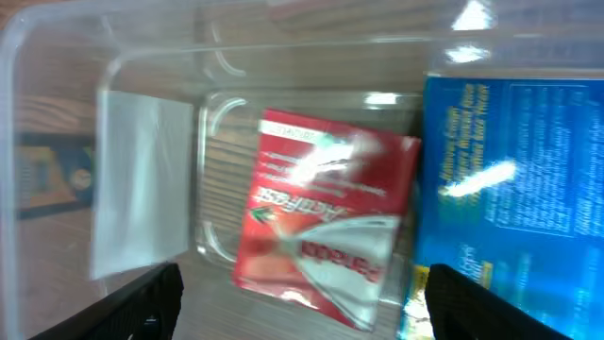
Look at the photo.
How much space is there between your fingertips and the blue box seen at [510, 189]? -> approximately 0.086 m
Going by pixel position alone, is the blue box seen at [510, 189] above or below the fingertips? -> above
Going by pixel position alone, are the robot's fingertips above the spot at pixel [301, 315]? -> yes
